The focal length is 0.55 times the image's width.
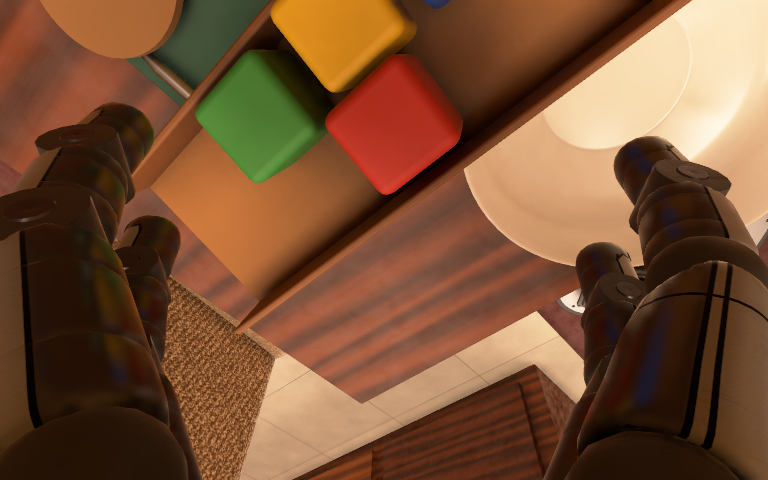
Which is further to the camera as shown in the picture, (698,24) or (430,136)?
(698,24)

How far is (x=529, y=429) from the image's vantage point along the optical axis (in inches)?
57.39

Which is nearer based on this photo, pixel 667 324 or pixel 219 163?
pixel 667 324

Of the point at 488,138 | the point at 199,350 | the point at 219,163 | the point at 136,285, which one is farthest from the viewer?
the point at 199,350

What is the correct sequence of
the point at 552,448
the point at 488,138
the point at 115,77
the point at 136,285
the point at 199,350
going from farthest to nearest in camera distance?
the point at 552,448 → the point at 199,350 → the point at 115,77 → the point at 488,138 → the point at 136,285

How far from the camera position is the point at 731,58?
32.2 centimetres

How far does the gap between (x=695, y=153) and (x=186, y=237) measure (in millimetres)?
479

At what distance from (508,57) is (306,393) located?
177.9 centimetres

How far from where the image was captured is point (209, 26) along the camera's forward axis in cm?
32.7

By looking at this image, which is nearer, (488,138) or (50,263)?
(50,263)

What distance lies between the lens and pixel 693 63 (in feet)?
1.09

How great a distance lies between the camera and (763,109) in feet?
1.07

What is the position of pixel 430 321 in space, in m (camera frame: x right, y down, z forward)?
(0.055, 0.096, 0.512)

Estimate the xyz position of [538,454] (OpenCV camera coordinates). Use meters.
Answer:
(0.496, 0.689, 1.394)

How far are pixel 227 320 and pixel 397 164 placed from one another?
0.76m

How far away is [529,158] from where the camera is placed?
37.1 cm

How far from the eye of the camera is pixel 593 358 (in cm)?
10.8

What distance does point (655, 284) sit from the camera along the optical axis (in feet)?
0.26

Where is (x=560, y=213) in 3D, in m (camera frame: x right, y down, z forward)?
(0.155, -0.023, 0.382)

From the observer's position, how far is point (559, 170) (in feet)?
1.24

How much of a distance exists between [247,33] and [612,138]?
0.31 metres

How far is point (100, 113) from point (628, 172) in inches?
5.47

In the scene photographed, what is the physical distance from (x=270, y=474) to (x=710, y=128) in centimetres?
239.1
